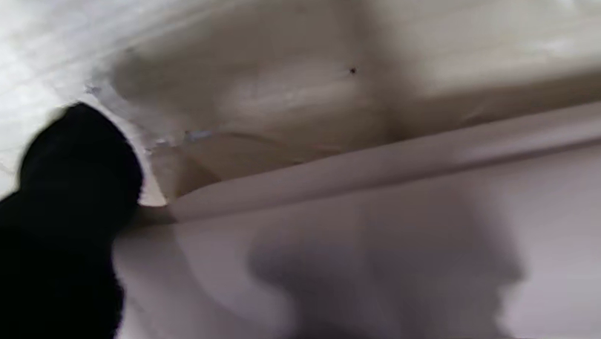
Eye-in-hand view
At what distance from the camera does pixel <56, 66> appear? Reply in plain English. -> Pixel <56, 66> has a depth from the camera of 9.7 cm.
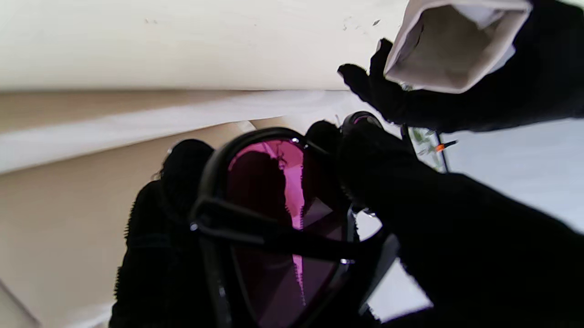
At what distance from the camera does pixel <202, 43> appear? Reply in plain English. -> Pixel <202, 43> has a depth from the camera of 31.4 cm.
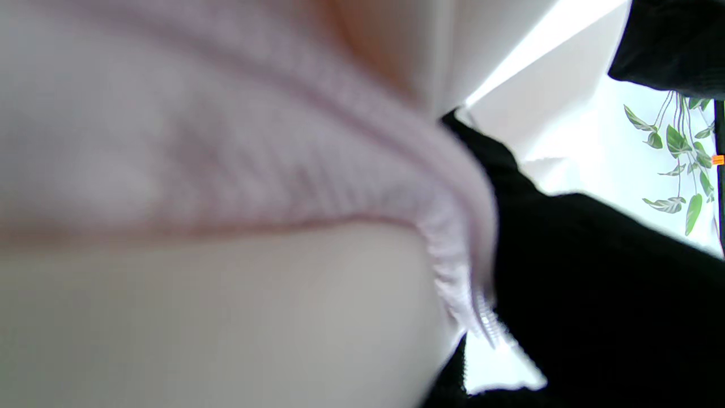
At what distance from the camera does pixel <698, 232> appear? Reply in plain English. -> Pixel <698, 232> has a depth from the camera of 69.9 cm.
